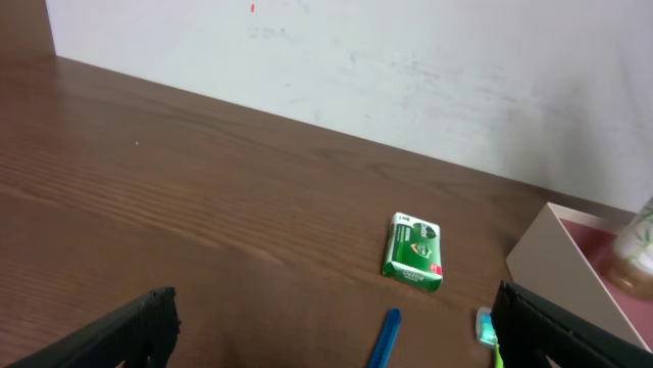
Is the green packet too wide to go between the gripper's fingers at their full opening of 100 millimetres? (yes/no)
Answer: No.
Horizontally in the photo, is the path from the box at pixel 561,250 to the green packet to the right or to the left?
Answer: Left.
